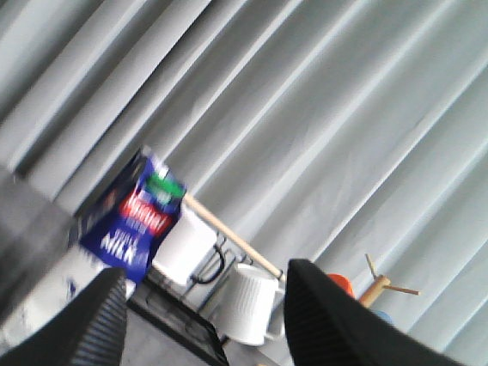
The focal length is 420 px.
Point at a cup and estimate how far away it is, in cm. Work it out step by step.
Position in the image: (250, 292)
Endpoints: (246, 344), (263, 270)
Size in the image = sqrt((263 - 246)^2 + (344 - 270)^2) = 76 px
True size: about 11.4 cm
Depth = focal length * true size / size in the image = 420 * 11.4 / 76 = 63.0 cm
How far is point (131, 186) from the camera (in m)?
0.37
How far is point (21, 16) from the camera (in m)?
0.66
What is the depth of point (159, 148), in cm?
79.0
